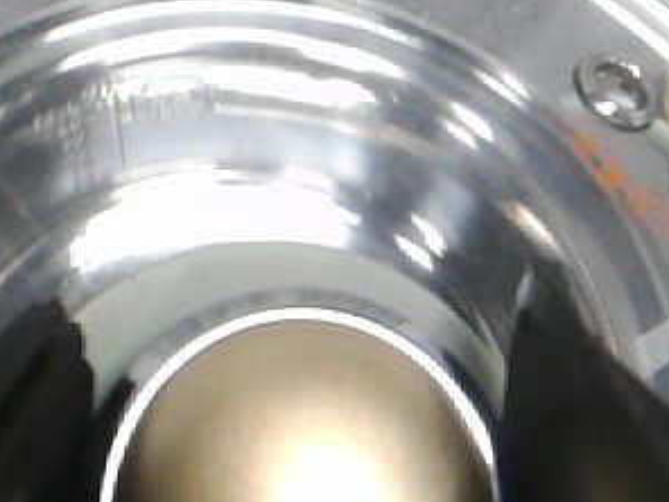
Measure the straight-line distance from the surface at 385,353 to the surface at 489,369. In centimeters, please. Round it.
Estimated: 2 cm.
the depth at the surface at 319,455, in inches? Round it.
That's 4 in.
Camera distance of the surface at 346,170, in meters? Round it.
It's roughly 0.19 m from the lens.
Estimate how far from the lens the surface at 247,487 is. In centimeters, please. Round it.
Maybe 10 cm.
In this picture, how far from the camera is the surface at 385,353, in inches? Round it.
Depth: 4 in.
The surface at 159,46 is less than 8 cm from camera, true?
No
